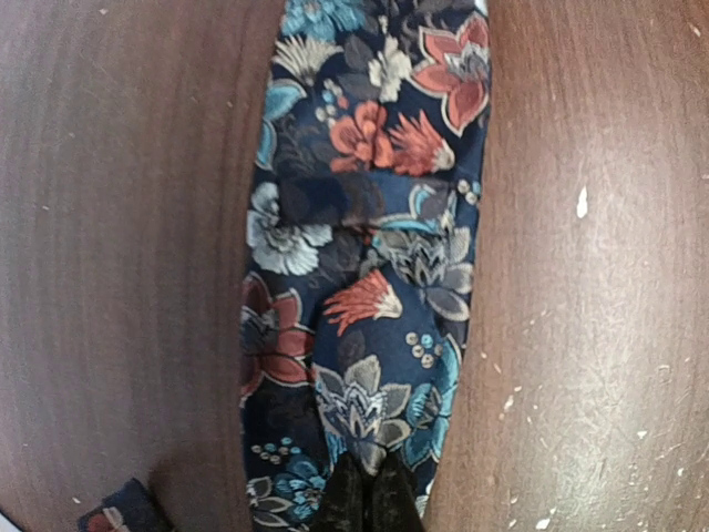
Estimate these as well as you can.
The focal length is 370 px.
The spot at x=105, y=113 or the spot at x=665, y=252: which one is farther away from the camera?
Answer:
The spot at x=105, y=113.
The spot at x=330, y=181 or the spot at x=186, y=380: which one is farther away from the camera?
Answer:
The spot at x=186, y=380.
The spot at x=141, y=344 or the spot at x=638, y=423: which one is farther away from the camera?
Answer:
The spot at x=141, y=344.
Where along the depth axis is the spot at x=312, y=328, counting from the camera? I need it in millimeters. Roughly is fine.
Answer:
Approx. 101 millimetres.
